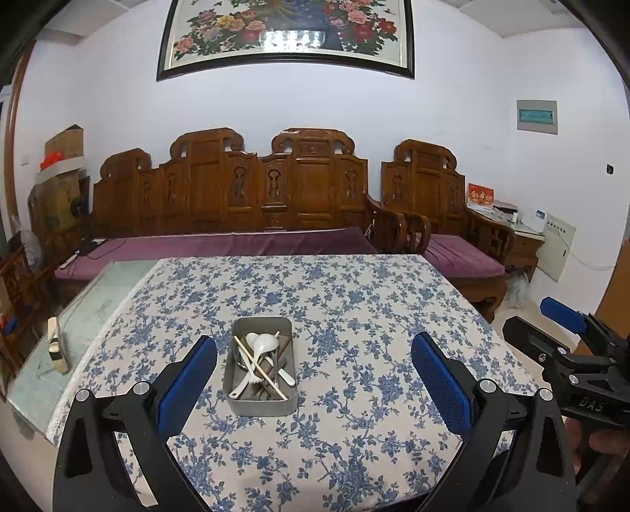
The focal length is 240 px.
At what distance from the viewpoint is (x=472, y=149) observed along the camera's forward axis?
56.53 inches

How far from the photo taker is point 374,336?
0.533 metres

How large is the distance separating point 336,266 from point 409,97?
1396mm

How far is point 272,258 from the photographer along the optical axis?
0.872 m

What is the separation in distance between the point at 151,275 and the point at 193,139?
41.32 inches

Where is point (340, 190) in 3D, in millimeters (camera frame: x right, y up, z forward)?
(165, 491, 1476)

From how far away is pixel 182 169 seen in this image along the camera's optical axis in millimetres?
1335

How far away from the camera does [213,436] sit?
296mm

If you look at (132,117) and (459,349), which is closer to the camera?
(459,349)

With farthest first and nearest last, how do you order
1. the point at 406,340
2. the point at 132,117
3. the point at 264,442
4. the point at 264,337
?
the point at 132,117, the point at 406,340, the point at 264,337, the point at 264,442

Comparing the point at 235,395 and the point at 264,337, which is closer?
the point at 235,395

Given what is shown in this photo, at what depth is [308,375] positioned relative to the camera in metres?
0.434

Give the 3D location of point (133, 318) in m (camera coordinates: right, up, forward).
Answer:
(-0.496, -0.137, 0.516)

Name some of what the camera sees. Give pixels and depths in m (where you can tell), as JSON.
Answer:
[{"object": "small wooden block", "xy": [55, 347]}, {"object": "carved wooden sofa", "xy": [236, 197], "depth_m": 1.421}, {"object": "armchair", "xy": [445, 221], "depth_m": 1.564}, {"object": "blue-flowered tablecloth", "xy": [354, 315], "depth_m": 0.602}, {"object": "grey metal tray", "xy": [289, 406], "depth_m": 0.340}, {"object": "white spoon", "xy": [263, 344], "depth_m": 0.460}]

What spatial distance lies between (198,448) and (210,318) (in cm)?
34.3

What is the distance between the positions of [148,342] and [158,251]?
927 millimetres

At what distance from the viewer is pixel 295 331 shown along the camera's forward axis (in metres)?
0.544

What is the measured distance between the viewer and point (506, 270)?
1339 millimetres
